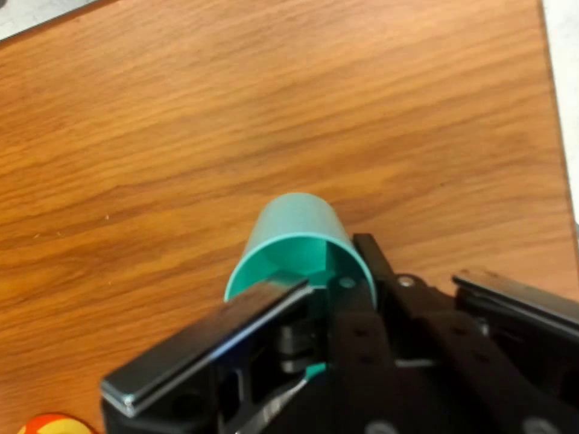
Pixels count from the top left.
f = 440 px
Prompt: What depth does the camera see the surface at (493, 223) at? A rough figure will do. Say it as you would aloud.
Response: twenty-three centimetres

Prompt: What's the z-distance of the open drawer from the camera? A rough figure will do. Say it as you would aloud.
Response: not found

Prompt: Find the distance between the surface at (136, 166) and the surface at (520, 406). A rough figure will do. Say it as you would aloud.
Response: twenty-two centimetres

